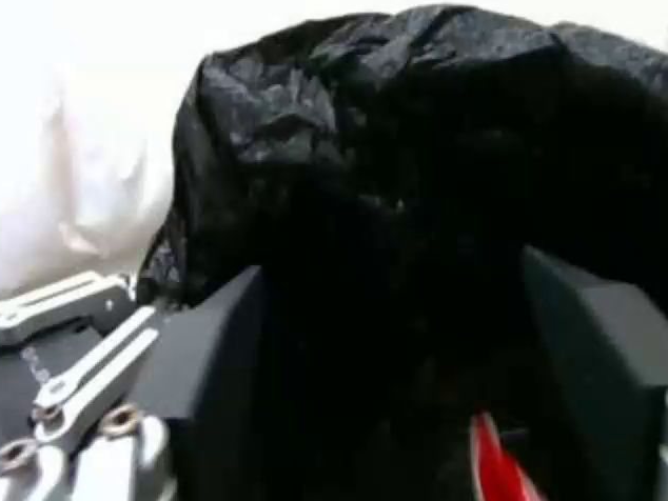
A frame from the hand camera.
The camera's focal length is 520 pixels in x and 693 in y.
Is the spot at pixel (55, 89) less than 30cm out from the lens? no
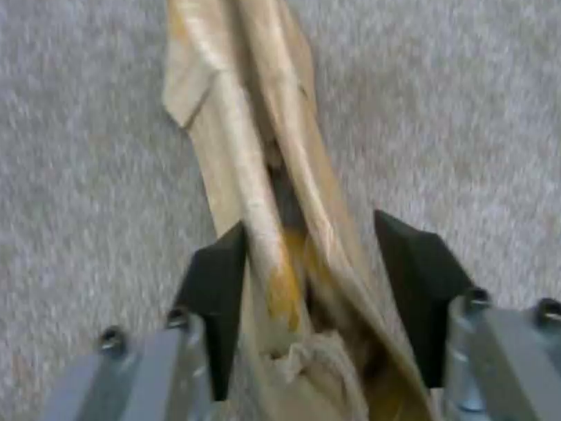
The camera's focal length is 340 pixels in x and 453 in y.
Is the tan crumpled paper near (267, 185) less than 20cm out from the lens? yes
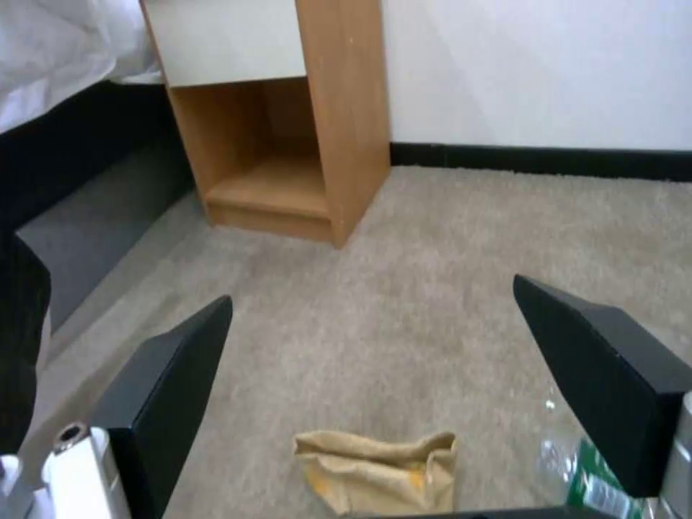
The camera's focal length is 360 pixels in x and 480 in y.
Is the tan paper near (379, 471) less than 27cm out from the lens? no
